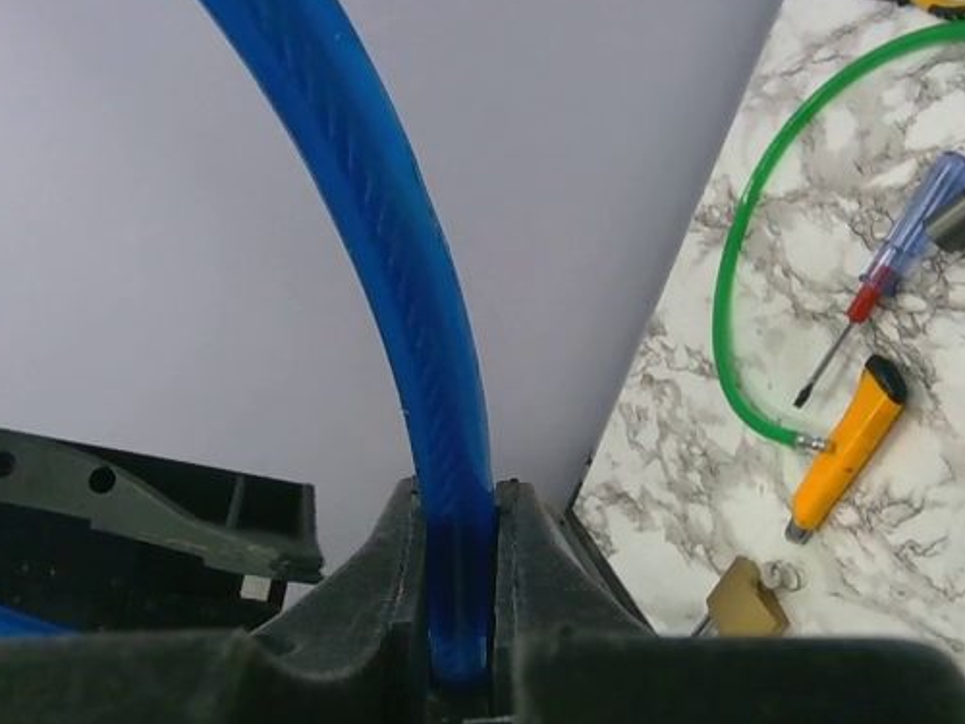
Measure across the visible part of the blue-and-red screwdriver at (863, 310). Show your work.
Actual size ≈ 19.1 cm
Edges: (804, 404), (963, 155)
Size in the image = √((963 - 804)² + (404 - 155)²) = 295 px
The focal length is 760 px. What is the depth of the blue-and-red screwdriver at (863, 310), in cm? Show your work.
Distance from the camera = focal length · actual size / size in the image = 760 · 19.1 / 295 = 49.2 cm
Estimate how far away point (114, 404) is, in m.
0.743
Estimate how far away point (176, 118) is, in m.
0.673
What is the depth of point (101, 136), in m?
0.661
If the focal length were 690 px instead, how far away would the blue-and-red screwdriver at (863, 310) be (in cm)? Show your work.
Distance from the camera = focal length · actual size / size in the image = 690 · 19.1 / 295 = 44.7 cm
